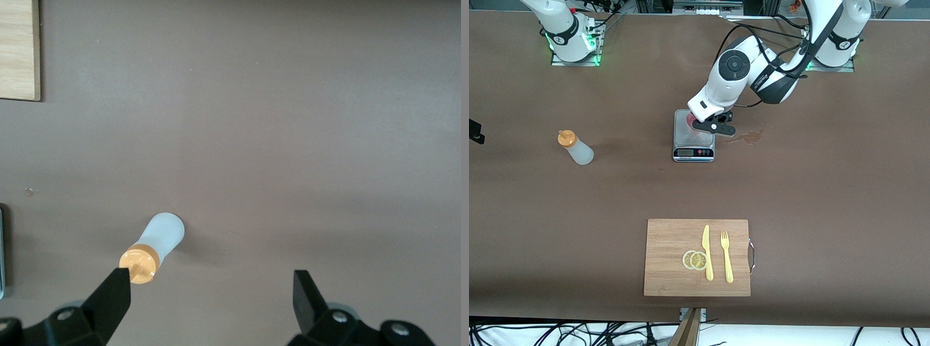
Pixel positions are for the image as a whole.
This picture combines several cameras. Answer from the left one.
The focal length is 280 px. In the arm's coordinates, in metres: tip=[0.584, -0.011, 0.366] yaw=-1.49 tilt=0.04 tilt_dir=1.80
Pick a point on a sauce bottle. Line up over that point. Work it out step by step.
Sauce bottle: pixel (155, 246)
Where the gripper would land: (232, 182)
Gap right in the image ≈ -0.111 m
Gap up in the image ≈ -0.075 m
Image right, in the arm's axes = (cos(yaw), sin(yaw)) = (cos(-1.49), sin(-1.49)) = (0.081, -0.997)
Image up, in the arm's axes = (-sin(yaw), cos(yaw)) = (0.997, 0.081)
Move = gap right × image right + gap up × image up = -0.111 × (0.081, -0.997) + (-0.075) × (0.997, 0.081) = (-0.084, 0.105) m
New position = tip + move = (0.584, -0.011) + (-0.084, 0.105) = (0.500, 0.094) m
Length of the move = √((-0.084)² + 0.105²) = 0.134 m
Lined up before the move (within 0.02 m)? 0.134 ≥ 0.02, so no
